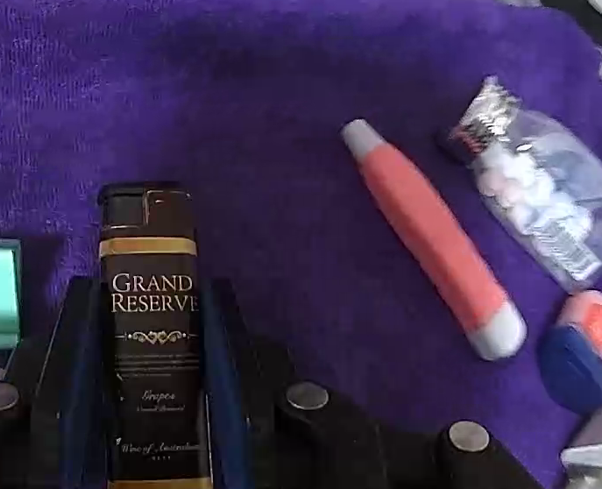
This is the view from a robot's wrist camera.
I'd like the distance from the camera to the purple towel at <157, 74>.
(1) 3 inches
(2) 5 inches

(2) 5 inches

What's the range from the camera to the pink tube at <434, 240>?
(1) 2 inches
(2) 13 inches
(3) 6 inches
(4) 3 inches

(3) 6 inches

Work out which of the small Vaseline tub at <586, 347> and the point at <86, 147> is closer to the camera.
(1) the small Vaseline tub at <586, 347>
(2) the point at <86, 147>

(2) the point at <86, 147>

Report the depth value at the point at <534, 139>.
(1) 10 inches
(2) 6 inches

(2) 6 inches

